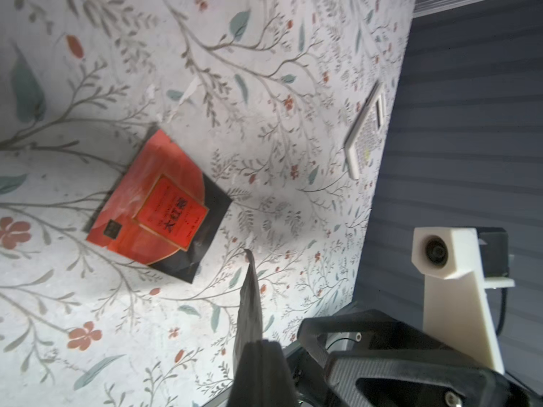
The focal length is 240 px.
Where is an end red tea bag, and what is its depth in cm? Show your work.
Position in the image: (162, 214)
Endpoints: (120, 183), (217, 230)
Span in pixels = √((217 − 120)² + (230 − 183)²) = 108 px
Physical span ≈ 8.6 cm
Distance from the camera = focal length × physical span ÷ span in pixels = 240 × 8.6 ÷ 108 = 19.1 cm
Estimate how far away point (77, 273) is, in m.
0.145
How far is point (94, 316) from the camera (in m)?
0.157
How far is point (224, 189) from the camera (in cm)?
22.2
